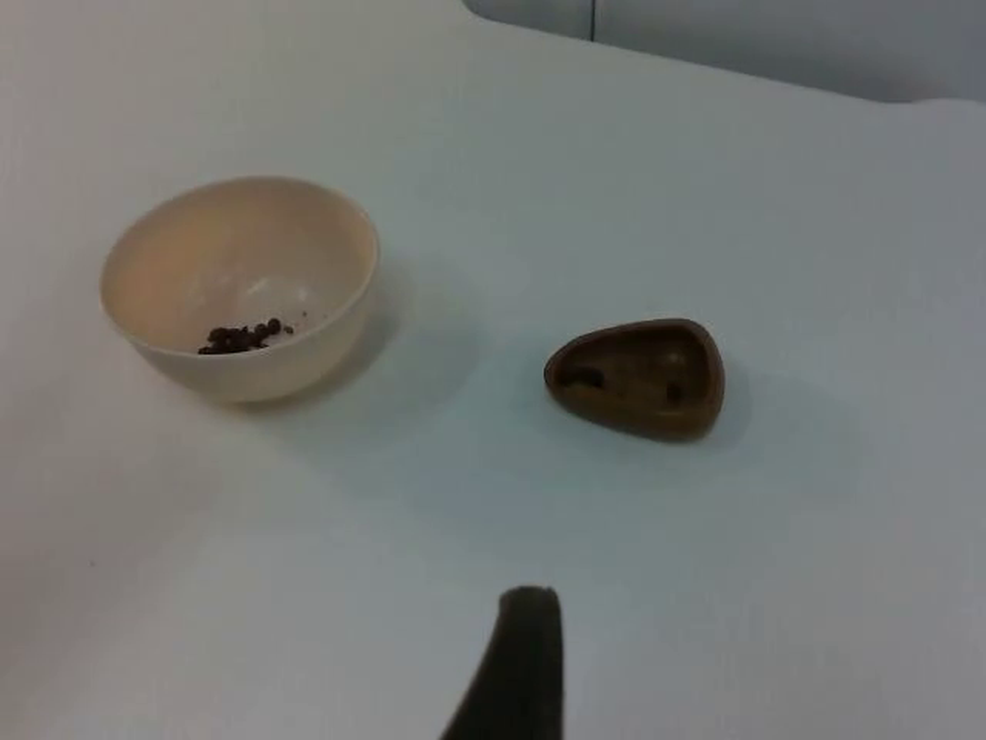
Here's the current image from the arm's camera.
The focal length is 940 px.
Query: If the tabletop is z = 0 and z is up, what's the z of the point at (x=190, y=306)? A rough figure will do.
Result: 18mm
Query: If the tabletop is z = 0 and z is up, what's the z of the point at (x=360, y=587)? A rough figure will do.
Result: 0mm
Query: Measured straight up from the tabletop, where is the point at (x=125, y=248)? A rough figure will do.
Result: 64mm
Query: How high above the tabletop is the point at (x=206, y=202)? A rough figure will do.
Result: 61mm
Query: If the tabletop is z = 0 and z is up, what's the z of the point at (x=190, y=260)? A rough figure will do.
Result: 37mm
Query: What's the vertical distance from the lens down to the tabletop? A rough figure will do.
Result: 389mm
